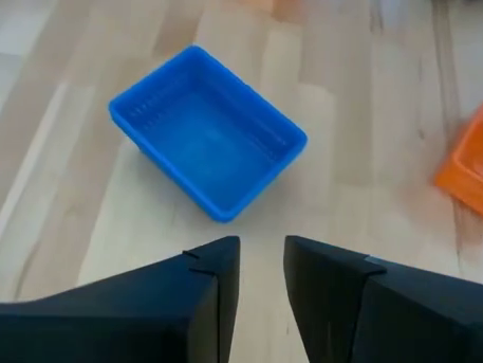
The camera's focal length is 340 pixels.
end effector to the blue basket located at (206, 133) axial: 28.7 centimeters.
the blue basket L-R distance from jaws: Left 3.9 centimeters.
